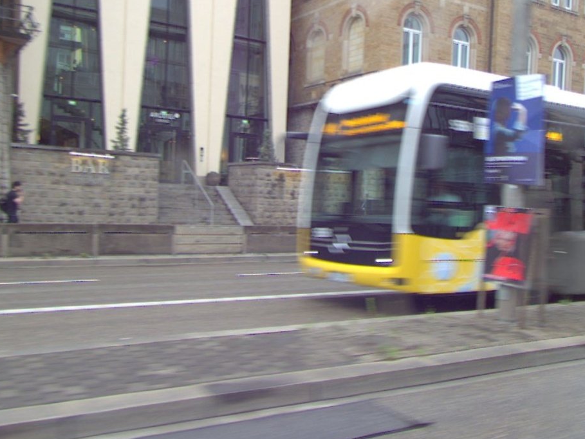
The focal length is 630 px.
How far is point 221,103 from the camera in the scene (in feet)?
89.8

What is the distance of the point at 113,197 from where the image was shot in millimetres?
20557

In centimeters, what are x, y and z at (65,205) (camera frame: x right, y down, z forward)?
(-714, -45, 1971)

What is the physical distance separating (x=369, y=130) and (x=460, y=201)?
6.93 ft

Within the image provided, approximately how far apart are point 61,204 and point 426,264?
14183 mm

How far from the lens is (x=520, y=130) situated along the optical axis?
7.19 meters

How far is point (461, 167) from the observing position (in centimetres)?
873

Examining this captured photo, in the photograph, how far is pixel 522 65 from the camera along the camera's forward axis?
7249 millimetres

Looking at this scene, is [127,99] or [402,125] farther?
[127,99]

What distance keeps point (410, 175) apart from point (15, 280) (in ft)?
24.1

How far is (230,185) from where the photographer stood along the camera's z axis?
989 inches

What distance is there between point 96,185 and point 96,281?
951cm

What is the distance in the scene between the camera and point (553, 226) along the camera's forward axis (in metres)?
9.98

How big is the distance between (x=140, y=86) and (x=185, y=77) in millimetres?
2162

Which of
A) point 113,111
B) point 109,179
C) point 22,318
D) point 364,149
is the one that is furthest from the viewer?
point 113,111

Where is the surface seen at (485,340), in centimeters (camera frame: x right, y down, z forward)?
(193, 116, 642)

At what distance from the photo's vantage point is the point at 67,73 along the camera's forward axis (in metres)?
24.1

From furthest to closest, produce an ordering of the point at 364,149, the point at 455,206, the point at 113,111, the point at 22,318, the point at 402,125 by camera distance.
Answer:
the point at 113,111
the point at 364,149
the point at 402,125
the point at 455,206
the point at 22,318

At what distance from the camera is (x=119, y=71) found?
982 inches

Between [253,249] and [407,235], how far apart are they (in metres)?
9.47

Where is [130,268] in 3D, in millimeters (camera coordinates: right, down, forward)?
(-3540, 1033, 13740)

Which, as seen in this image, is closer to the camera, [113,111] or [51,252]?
[51,252]

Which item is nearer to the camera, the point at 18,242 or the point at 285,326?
the point at 285,326
